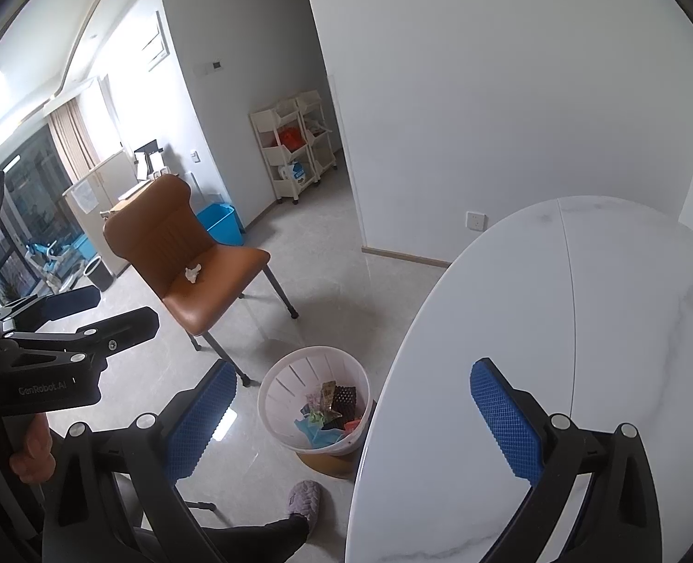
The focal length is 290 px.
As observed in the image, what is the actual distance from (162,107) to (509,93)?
2.203 m

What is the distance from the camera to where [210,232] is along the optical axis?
174.0cm

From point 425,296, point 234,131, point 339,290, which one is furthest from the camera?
point 234,131

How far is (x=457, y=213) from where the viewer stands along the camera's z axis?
122.9 centimetres

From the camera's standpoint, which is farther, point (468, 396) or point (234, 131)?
point (234, 131)

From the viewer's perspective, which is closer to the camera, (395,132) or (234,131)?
(395,132)

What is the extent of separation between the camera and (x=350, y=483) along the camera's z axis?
83.2cm

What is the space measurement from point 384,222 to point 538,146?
877 millimetres

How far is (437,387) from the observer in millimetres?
314

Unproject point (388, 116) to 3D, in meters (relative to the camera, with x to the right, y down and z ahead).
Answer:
(0.172, -0.688, 1.036)

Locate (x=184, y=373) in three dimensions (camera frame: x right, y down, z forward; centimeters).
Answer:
(-87.0, 49.3, 129.6)

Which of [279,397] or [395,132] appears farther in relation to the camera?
[395,132]

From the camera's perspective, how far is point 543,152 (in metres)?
0.812

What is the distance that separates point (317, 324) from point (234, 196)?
50.18 inches

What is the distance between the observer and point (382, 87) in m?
0.949

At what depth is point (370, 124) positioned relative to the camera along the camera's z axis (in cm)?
110.2

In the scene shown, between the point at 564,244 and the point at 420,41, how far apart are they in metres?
0.876

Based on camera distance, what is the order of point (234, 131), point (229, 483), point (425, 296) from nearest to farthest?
point (229, 483) < point (425, 296) < point (234, 131)

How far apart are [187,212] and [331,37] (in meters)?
1.005

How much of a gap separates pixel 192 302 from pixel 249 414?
537mm

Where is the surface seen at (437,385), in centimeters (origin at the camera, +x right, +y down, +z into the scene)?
(10.9, 12.5, 31.5)

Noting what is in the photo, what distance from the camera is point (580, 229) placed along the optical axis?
1.462ft

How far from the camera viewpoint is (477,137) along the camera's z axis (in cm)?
92.4
